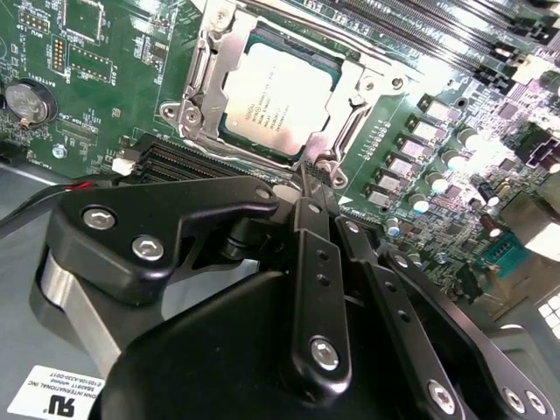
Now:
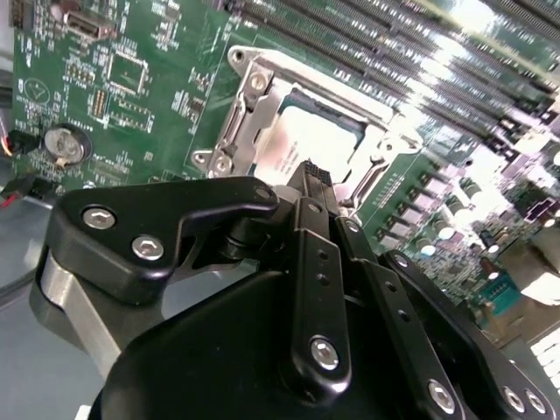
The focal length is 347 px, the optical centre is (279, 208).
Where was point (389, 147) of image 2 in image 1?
[370, 87]
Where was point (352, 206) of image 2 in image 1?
[334, 158]
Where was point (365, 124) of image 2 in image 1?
[340, 61]
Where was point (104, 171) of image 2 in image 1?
[73, 131]
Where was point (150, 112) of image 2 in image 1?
[112, 62]
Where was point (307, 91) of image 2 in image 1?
[274, 25]
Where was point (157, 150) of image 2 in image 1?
[124, 105]
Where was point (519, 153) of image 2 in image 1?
[515, 82]
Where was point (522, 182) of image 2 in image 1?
[523, 124]
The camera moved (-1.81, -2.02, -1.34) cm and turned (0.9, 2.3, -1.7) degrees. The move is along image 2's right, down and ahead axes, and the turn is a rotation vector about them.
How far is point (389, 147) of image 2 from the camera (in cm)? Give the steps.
Same point in image 1: (370, 87)
Lens distortion: small
Corrected for the turn = (370, 87) rotated by (-0.9, -2.3, 1.7) degrees = (358, 97)
Disparity in y = 97 - 147 = -50 px
Pixels from centre = 97 - 208 = -111 px
Depth = (focal length * move down - pixels from centre * move ahead) / disparity = (347 * (-2.02) - (-111) * (-1.34)) / (-50) = (-700.94 - 148.74) / (-50) = -849.68 / (-50) = 17.0 cm
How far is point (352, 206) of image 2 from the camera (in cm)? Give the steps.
Same point in image 1: (334, 158)
Lens distortion: small
Corrected for the turn = (334, 158) rotated by (-0.9, -2.3, 1.7) degrees = (321, 165)
Disparity in y = 165 - 206 = -41 px
Pixels from centre = 165 - 208 = -43 px
Depth = (focal length * move down - pixels from centre * move ahead) / disparity = (347 * (-2.02) - (-43) * (-1.34)) / (-41) = (-700.94 - 57.62) / (-41) = -758.56 / (-41) = 18.5 cm
